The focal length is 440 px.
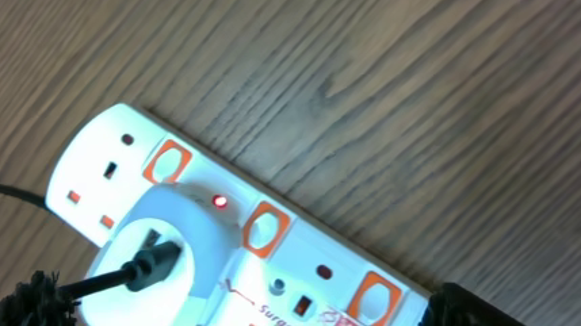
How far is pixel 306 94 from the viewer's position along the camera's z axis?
0.214 meters

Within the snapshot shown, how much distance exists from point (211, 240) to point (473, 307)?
10.2 centimetres

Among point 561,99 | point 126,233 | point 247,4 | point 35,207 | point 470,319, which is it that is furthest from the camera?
point 35,207

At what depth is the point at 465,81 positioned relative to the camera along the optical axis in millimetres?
201

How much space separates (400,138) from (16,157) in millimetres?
214

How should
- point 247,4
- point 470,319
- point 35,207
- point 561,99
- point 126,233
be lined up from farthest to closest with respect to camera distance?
point 35,207 → point 247,4 → point 561,99 → point 126,233 → point 470,319

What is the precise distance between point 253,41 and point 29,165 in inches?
5.90

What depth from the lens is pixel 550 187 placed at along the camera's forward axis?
0.640 ft

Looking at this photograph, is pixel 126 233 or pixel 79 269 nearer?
pixel 126 233

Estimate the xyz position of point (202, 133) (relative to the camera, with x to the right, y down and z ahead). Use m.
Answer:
(-0.046, -0.015, 0.224)

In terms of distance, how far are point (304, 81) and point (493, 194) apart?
0.099 m

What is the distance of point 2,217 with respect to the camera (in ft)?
0.813

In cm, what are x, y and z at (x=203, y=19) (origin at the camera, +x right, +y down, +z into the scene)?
(-4.5, -7.5, 22.3)

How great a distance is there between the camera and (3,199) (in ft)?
0.812

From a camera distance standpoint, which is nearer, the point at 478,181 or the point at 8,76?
the point at 478,181

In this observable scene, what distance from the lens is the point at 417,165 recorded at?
0.672 feet

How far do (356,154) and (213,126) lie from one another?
0.073m

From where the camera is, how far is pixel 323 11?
212 mm

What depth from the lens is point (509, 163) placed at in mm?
198

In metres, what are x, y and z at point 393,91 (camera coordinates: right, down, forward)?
(0.047, -0.033, 0.206)

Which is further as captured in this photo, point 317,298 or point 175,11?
point 175,11

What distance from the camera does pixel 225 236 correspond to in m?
0.166
